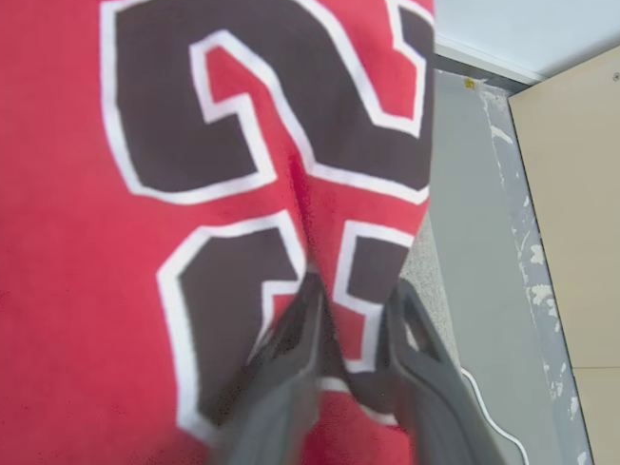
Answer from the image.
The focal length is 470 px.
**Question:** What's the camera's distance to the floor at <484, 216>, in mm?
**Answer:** That's 827 mm.

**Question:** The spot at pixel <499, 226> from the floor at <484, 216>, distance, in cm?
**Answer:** Around 5 cm.

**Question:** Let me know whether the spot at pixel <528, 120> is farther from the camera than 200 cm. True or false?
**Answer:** false

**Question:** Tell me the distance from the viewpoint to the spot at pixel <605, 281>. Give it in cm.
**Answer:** The depth is 88 cm.

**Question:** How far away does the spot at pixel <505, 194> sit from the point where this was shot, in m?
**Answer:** It's 0.90 m away.

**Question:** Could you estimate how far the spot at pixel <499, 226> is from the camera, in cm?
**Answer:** Estimated at 85 cm.

